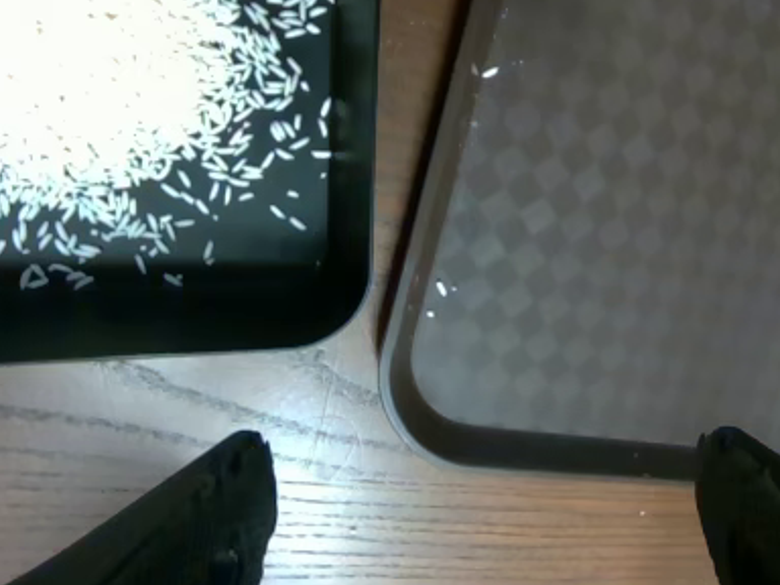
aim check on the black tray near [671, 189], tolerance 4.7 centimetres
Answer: no
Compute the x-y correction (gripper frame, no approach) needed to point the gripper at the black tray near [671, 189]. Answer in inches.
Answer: 3.2 inches to the right; 1.5 inches down
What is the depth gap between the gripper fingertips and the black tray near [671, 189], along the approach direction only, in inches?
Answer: 7.6 inches
